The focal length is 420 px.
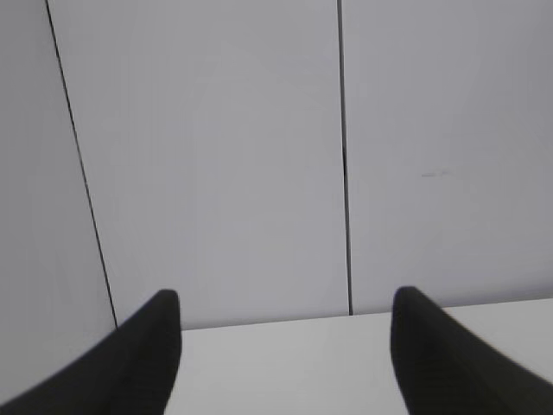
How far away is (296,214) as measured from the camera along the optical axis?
665mm

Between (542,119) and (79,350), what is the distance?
753 mm

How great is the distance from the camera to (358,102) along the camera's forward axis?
0.604m

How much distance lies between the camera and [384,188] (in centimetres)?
65.0

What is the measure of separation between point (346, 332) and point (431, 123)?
13.68 inches

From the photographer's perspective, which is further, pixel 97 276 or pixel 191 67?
pixel 97 276

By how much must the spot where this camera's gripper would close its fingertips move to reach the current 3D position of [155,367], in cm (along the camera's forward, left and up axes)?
(-2.2, 3.1, -0.4)

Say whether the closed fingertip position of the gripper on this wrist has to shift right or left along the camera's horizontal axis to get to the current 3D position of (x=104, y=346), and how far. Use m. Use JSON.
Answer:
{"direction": "left", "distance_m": 0.038}

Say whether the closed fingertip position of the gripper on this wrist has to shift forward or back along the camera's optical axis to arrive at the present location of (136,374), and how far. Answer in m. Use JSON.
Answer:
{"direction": "back", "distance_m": 0.032}

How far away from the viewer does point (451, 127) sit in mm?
618

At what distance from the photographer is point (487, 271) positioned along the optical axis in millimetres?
707

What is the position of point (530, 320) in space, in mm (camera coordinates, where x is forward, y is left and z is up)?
(678, -401, -201)

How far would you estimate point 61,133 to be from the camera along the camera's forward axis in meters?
0.598

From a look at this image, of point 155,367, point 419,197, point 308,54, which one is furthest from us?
point 419,197

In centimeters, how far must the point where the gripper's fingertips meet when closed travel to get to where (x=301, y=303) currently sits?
62.2

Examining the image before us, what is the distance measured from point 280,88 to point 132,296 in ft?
1.374

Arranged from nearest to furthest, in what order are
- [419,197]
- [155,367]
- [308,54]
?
[155,367]
[308,54]
[419,197]

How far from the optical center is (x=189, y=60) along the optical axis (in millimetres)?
589

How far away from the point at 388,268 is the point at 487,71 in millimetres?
329

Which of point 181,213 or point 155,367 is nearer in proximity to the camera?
point 155,367

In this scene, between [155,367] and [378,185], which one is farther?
[378,185]

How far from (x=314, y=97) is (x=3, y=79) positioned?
15.04 inches

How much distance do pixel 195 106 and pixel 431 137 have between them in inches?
13.56

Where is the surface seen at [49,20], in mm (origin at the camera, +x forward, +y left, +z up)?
(577, 305, 233)

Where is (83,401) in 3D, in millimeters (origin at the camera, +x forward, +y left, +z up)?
(69, 31, -34)

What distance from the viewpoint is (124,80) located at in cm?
59.9

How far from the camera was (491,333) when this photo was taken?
65.7cm
